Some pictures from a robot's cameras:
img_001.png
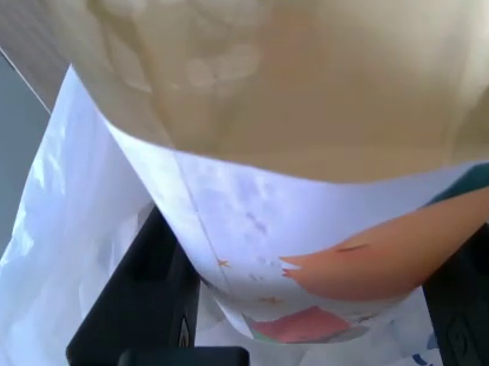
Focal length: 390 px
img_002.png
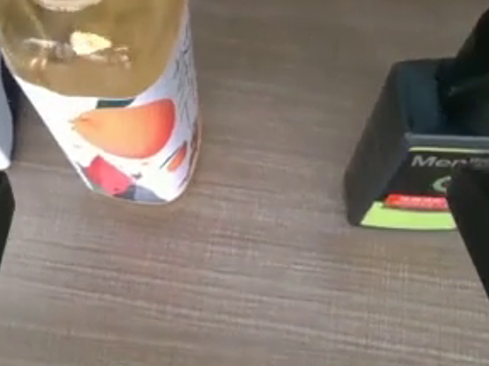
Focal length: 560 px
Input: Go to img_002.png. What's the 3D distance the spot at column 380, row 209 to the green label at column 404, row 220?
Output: 1.9 cm
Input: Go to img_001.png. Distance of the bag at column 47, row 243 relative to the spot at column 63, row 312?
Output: 2.8 cm
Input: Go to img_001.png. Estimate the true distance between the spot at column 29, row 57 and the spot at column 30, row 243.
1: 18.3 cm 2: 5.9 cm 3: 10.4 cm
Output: 1: 18.3 cm
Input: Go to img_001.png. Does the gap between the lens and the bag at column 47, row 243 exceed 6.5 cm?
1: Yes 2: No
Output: 1: Yes
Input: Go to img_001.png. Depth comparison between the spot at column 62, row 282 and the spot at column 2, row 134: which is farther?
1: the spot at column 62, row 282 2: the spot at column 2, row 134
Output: 2: the spot at column 2, row 134
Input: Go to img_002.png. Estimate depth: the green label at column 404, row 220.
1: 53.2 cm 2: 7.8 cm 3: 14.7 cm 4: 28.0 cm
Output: 4: 28.0 cm
